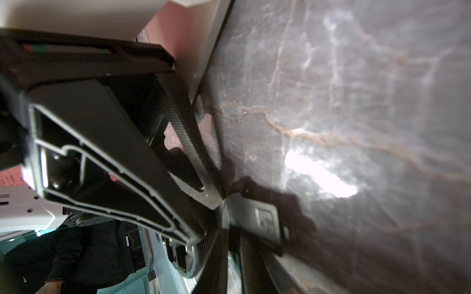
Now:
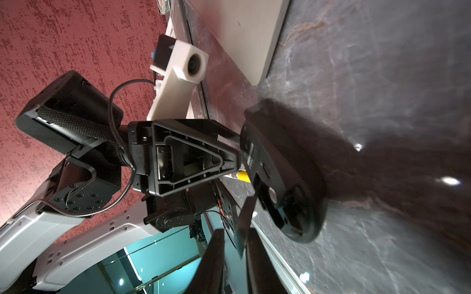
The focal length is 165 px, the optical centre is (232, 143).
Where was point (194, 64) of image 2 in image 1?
moved
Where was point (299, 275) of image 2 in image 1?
hidden
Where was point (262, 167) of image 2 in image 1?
moved
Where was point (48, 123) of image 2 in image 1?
out of view
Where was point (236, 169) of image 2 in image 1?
moved
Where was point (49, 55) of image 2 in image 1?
out of view
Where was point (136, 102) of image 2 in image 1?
hidden
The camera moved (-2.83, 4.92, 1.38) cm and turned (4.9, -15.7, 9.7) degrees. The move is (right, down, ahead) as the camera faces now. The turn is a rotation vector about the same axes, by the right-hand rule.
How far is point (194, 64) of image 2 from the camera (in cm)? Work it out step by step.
In image 1: it moved, so can't triangulate
Estimated depth ≈ 17.5 cm
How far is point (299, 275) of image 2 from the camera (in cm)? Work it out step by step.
In image 1: hidden, so can't triangulate
Estimated depth ≈ 17.0 cm
